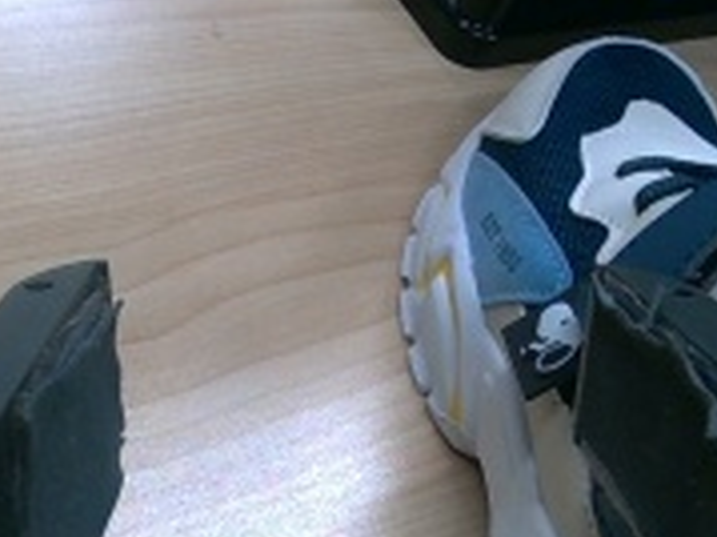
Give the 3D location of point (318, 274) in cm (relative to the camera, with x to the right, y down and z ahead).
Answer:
(-1.1, 0.2, 22.4)

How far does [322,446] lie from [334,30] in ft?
0.493

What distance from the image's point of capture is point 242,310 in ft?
0.688

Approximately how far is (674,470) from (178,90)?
0.638ft

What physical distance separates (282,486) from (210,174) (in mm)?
90

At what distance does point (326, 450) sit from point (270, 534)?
25 millimetres

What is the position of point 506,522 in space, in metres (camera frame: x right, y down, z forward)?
(0.029, 0.050, 0.171)

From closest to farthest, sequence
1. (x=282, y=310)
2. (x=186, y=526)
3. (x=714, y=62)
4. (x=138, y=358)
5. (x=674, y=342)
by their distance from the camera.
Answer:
(x=674, y=342) → (x=186, y=526) → (x=138, y=358) → (x=282, y=310) → (x=714, y=62)

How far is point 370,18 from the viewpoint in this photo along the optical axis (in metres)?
0.298

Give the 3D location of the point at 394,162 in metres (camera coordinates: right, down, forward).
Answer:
(0.010, -0.031, 0.259)

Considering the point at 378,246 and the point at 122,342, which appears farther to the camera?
the point at 378,246

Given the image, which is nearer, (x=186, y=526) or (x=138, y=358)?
(x=186, y=526)

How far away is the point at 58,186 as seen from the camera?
0.704ft

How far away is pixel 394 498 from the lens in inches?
7.55

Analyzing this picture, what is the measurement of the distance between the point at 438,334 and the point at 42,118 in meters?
0.118

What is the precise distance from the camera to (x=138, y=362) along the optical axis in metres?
0.192

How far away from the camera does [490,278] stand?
0.634 feet

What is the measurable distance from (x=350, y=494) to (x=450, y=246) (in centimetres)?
6.3

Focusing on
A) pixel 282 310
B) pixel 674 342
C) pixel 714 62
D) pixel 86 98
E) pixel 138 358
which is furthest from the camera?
pixel 714 62

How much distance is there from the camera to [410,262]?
0.229 meters

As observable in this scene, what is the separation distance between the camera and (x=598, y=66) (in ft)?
0.766

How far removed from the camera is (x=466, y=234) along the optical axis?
0.679 feet

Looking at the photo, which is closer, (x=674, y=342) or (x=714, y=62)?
(x=674, y=342)
